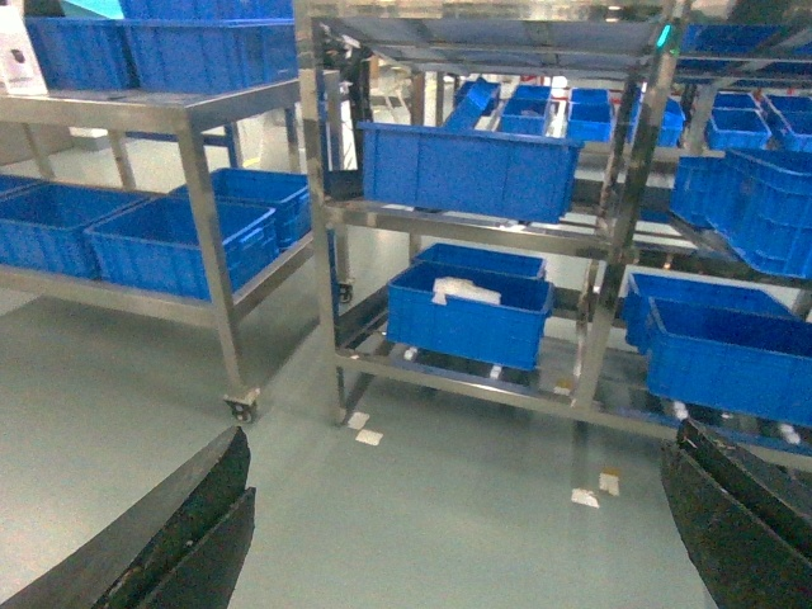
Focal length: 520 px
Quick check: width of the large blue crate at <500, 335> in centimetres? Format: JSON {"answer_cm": 40.3}
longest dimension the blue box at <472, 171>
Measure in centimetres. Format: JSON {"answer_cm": 45.0}
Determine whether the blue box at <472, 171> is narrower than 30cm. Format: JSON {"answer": true}
